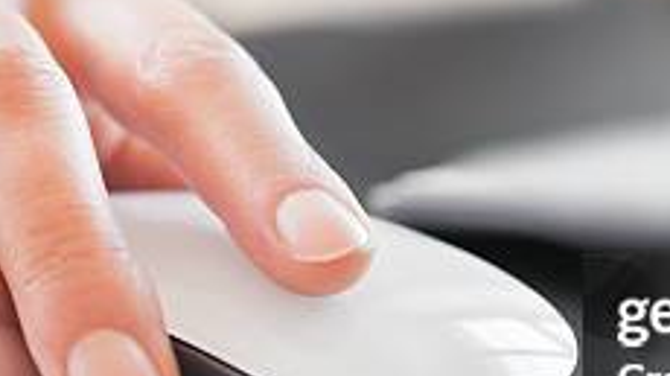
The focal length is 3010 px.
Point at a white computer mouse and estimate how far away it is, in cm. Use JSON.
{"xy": [348, 339], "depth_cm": 46.7}
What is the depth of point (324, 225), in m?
0.465
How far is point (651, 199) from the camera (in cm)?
54.3
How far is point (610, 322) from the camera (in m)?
0.511
